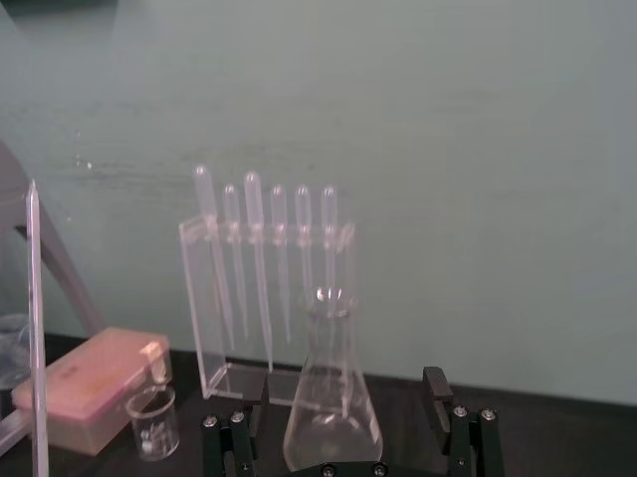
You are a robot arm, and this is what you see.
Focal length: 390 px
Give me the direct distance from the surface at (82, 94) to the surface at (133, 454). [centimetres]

65.0

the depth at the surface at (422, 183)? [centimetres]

62.0

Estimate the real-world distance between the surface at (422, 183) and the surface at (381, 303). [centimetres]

22.6

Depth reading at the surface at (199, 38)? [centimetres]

62.9

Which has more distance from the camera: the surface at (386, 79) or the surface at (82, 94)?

surface at (82, 94)

